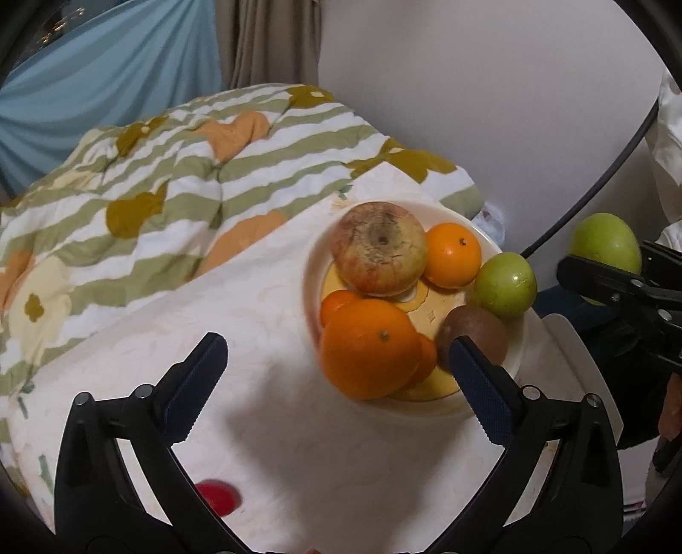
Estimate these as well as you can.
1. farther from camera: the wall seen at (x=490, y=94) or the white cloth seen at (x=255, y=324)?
The wall is further.
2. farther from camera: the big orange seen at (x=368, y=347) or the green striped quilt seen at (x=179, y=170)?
The green striped quilt is further.
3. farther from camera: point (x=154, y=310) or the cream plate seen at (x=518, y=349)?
Point (x=154, y=310) is further.
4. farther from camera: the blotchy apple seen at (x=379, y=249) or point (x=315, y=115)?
Point (x=315, y=115) is further.
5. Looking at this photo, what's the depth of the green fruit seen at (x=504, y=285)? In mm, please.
I'd say 168 millimeters.
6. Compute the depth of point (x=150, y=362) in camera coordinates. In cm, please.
16.2 centimeters, roughly.
